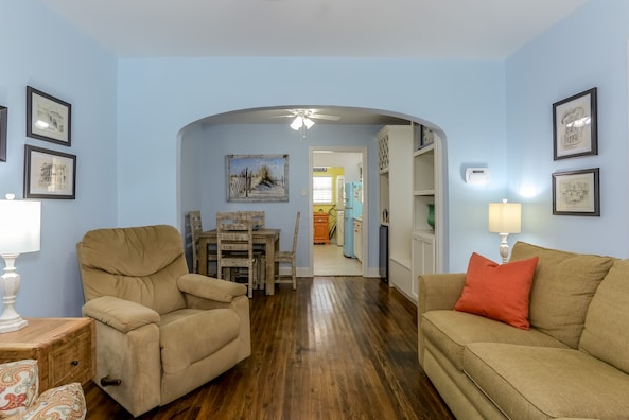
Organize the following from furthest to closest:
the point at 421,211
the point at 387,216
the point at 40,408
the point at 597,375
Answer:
the point at 387,216 → the point at 421,211 → the point at 597,375 → the point at 40,408

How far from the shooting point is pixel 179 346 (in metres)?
2.01

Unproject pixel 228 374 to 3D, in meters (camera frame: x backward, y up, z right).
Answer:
(-2.50, -1.14, -0.60)

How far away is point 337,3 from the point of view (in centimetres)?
239

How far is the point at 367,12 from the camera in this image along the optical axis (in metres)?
2.50

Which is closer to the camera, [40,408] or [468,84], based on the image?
[40,408]

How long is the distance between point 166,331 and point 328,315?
2089 mm

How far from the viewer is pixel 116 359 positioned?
196 centimetres

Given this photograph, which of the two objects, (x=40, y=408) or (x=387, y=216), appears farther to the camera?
(x=387, y=216)

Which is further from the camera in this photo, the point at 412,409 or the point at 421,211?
the point at 421,211

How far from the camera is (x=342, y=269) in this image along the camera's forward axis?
6378 mm

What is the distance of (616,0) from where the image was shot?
7.22 ft

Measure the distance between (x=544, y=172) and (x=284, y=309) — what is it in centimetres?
284

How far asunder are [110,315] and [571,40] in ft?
11.5

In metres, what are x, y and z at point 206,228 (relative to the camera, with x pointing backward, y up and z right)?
(-5.64, -0.29, -1.71)

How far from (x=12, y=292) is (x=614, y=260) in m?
3.02

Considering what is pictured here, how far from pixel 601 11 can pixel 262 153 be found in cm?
431

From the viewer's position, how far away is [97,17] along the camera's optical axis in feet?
8.35

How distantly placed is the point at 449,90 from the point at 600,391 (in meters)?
2.74

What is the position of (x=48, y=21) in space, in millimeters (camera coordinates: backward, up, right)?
(-2391, 1277, -1805)

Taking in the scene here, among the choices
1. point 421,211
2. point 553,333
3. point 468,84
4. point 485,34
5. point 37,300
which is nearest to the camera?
point 553,333

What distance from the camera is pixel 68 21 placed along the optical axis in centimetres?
258

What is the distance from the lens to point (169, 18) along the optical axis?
8.39ft
